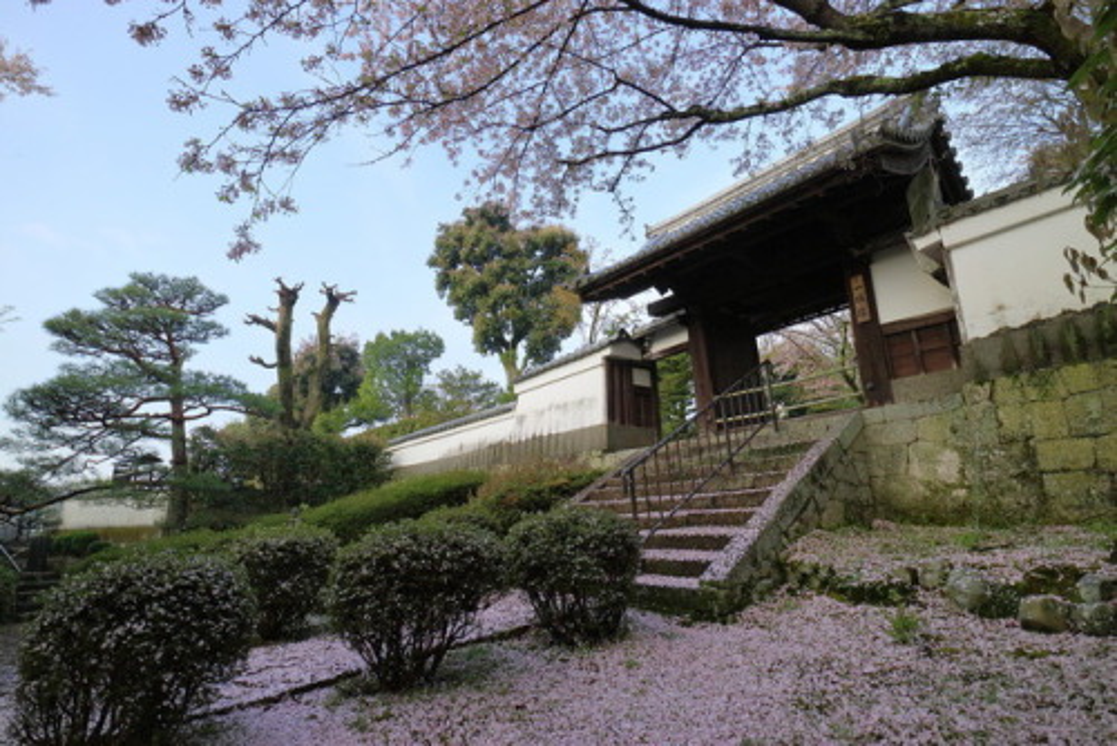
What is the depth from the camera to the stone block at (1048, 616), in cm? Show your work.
Edge pixels: (1017, 614), (1072, 614)
Actual size across the line of sight ≈ 35.7 cm
Size in the image = 1072 − 1017 = 55 px
Focal length ≈ 540 px
Distance from the camera = focal length × actual size / size in the image = 540 × 35.7 / 55 = 350.5 cm
